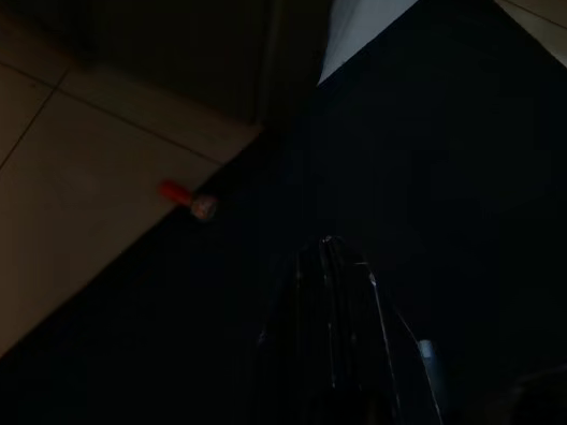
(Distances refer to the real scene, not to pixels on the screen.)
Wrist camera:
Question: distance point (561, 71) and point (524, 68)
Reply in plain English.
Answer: Looks like 77 mm.

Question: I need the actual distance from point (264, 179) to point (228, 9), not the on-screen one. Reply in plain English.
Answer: Straight line: 298 mm.

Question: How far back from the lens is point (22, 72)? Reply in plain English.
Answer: It's 718 mm away.

